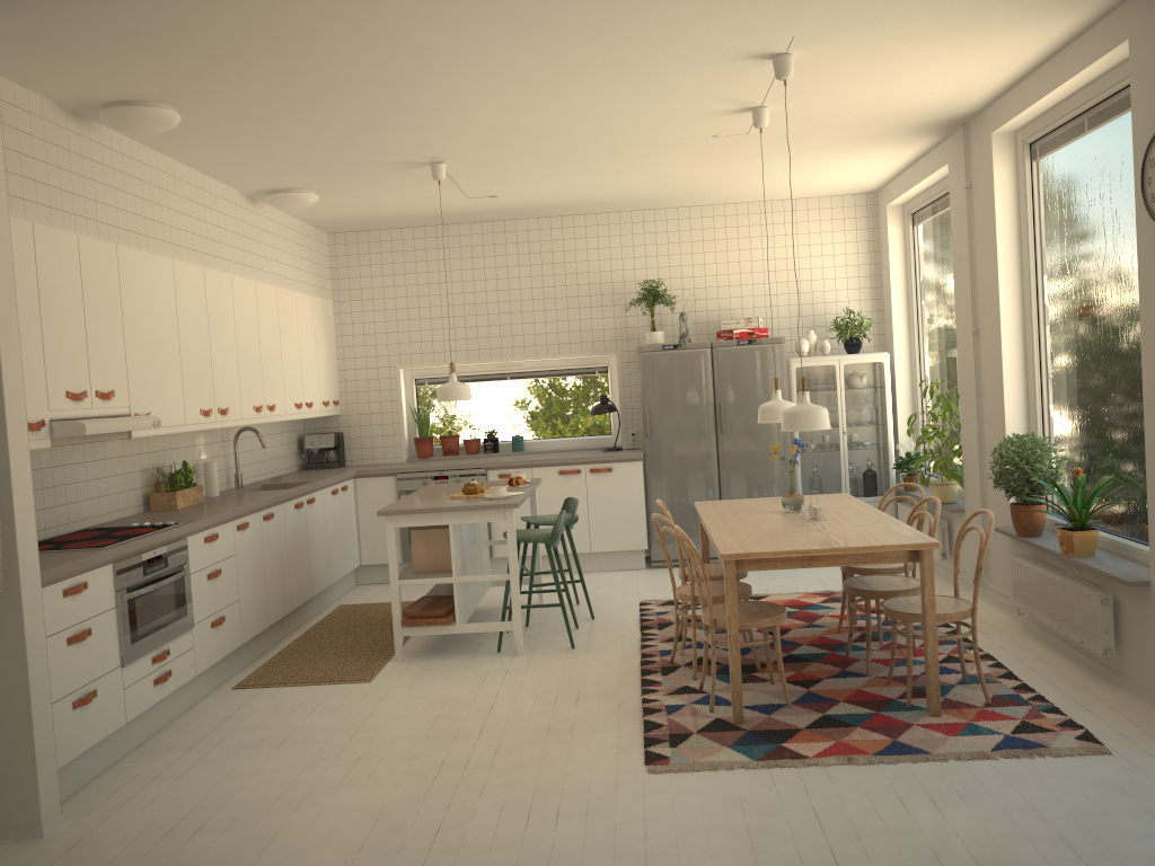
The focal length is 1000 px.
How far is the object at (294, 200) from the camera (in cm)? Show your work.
Edges: (263, 199), (319, 199)
Physical span ≈ 37.1 cm
Apparent span = 319 − 263 = 56 px
Depth = focal length × physical span ÷ apparent span = 1000 × 37.1 ÷ 56 = 662.5 cm
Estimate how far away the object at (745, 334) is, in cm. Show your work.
Edges: (716, 336), (768, 332)
Physical span ≈ 41.5 cm
Apparent span = √((768 − 716)² + (336 − 332)²) = 52 px
Depth = focal length × physical span ÷ apparent span = 1000 × 41.5 ÷ 52 = 798.1 cm
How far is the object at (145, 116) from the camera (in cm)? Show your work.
Edges: (99, 118), (181, 118)
Physical span ≈ 38.0 cm
Apparent span = 181 − 99 = 82 px
Depth = focal length × physical span ÷ apparent span = 1000 × 38.0 ÷ 82 = 463.4 cm
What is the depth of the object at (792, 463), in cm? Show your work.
Edges: (794, 437), (794, 511)
Physical span ≈ 38.7 cm
Apparent span = 511 − 437 = 74 px
Depth = focal length × physical span ÷ apparent span = 1000 × 38.7 ÷ 74 = 523.0 cm
